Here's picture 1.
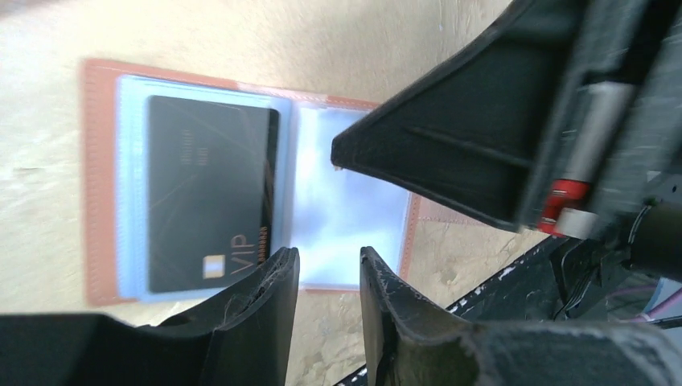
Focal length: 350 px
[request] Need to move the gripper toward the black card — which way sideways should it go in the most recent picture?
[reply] left
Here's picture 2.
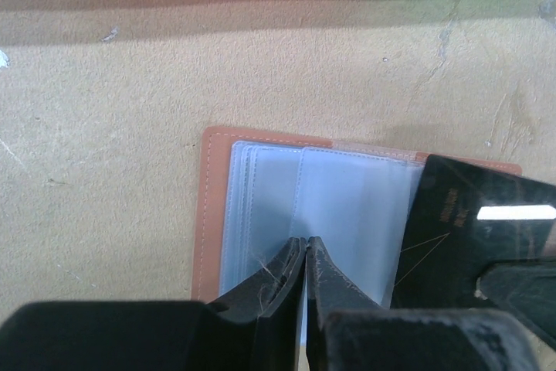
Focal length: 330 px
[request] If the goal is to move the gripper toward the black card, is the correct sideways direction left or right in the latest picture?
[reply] right
